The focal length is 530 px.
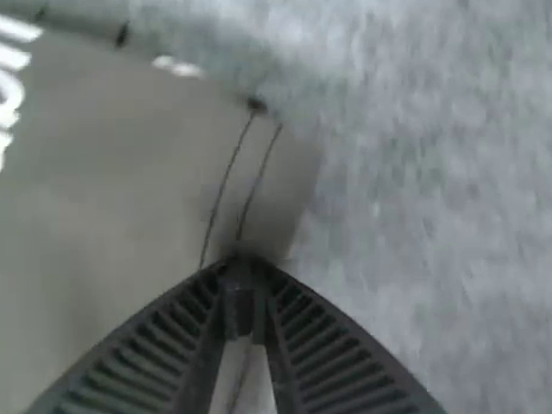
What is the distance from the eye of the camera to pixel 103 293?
14.5 centimetres

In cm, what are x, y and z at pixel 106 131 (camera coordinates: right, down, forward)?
(-4.5, -2.0, 14.0)

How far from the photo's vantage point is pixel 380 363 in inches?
3.75

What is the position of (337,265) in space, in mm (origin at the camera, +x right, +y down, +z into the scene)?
(18, 17, 158)

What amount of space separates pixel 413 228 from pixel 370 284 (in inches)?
0.82

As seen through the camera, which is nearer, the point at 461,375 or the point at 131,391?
the point at 131,391

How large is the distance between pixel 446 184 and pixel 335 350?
77 millimetres

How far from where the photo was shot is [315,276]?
15.8cm

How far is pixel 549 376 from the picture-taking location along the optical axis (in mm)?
170

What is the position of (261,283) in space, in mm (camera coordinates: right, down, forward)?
(-3, 18, 123)

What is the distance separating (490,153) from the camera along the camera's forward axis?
157mm

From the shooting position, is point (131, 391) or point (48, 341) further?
point (48, 341)

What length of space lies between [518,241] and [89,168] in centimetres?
12.5

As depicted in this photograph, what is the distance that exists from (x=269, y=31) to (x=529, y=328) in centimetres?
11.9

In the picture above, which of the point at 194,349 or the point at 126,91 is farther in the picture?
the point at 126,91

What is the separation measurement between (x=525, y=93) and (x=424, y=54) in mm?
32

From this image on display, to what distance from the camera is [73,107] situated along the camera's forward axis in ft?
0.46

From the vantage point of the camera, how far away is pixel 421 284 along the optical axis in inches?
6.35

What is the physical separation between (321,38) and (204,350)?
9.2 cm

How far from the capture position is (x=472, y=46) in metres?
0.15

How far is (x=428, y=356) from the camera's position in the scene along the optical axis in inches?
6.53
